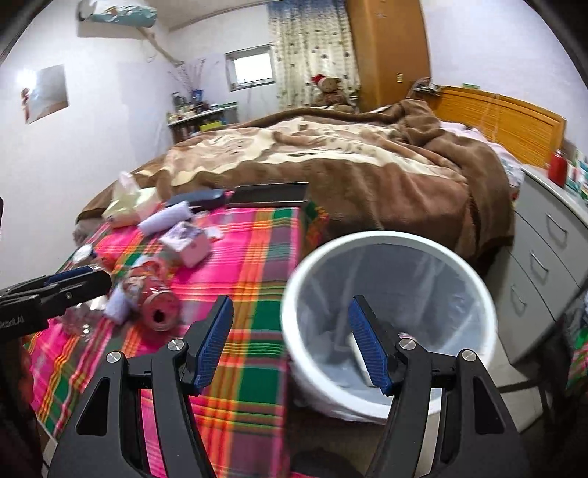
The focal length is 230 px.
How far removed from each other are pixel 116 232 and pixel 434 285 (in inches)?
25.29

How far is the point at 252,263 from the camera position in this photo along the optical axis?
0.950ft

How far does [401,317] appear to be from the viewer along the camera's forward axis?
12.38 inches

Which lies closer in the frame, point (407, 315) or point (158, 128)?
point (407, 315)

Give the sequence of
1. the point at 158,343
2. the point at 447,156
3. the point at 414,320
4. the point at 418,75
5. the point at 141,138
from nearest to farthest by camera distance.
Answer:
the point at 158,343
the point at 414,320
the point at 447,156
the point at 418,75
the point at 141,138

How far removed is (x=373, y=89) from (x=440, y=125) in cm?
99.6

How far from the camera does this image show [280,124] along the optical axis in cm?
134.1

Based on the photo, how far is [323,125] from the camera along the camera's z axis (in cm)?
126.2

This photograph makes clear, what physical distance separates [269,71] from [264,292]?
2747 mm

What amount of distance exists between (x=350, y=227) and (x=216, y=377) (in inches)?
19.30

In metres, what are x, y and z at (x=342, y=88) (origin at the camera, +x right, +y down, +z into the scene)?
(0.593, -1.698, 2.007)

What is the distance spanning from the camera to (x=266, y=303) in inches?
9.26

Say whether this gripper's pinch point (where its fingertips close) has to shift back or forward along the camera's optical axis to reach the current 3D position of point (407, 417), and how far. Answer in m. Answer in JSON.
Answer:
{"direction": "back", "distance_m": 0.087}

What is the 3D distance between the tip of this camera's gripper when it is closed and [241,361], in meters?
0.099

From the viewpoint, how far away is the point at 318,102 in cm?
214.3

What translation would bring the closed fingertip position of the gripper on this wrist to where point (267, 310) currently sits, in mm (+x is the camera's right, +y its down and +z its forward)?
(-23, 31, 98)

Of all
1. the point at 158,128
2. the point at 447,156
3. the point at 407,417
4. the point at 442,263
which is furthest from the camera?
the point at 158,128

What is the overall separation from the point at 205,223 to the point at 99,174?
1597mm

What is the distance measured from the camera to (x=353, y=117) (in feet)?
4.189

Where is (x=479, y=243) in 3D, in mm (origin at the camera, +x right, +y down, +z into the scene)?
(580, -2, 510)

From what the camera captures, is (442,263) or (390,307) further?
(390,307)

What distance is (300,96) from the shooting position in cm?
215.3

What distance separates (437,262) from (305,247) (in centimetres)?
20.7

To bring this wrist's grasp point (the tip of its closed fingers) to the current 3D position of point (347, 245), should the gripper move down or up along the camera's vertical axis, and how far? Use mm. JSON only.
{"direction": "up", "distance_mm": 36}

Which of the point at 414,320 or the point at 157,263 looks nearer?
the point at 157,263

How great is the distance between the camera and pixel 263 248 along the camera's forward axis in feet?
1.018

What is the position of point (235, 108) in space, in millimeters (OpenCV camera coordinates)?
(-621, -1604, 2286)
